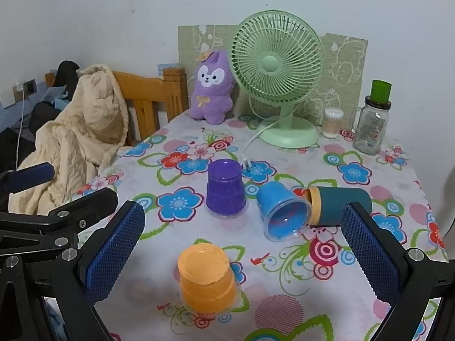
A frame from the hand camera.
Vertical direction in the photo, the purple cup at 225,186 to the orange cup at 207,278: down.
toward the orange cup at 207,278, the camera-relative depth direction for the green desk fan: closer
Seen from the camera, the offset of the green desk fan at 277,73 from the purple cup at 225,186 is 97 mm to the right, 207 mm up and 123 mm forward.
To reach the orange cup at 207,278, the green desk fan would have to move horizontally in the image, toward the left.
